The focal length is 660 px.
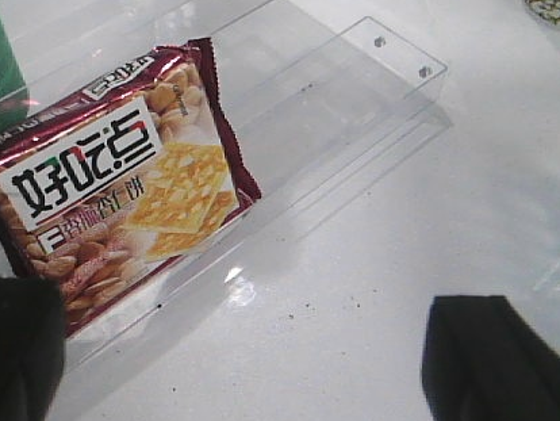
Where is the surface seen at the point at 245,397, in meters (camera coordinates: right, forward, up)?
(-0.019, 0.366, -0.101)

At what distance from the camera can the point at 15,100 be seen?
1.052 feet

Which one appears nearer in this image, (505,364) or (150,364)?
(505,364)

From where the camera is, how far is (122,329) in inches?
15.18

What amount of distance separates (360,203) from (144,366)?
0.172 metres

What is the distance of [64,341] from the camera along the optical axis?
108 millimetres

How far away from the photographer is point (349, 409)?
0.364m

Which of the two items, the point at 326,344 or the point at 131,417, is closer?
the point at 131,417

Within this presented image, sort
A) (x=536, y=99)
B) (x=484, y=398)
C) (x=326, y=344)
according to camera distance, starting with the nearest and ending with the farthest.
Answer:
(x=484, y=398), (x=326, y=344), (x=536, y=99)

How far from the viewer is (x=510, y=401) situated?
0.277ft

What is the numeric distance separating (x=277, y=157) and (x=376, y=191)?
2.84 inches

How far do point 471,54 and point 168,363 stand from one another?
334 mm

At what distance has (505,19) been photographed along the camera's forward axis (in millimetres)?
549

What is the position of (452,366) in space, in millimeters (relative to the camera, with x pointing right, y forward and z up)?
(25, 99, -22)

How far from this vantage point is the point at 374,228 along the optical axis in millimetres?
431

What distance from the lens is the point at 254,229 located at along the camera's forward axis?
42.8 cm

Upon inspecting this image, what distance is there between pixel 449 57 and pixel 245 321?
0.275m

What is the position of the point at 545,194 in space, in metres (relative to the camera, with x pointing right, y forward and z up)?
(0.175, 0.448, 0.011)

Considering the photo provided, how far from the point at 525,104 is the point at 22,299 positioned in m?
0.459

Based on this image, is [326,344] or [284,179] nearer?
[326,344]

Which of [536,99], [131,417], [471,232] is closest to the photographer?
[131,417]

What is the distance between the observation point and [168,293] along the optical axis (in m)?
0.399

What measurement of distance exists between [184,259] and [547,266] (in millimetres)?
221
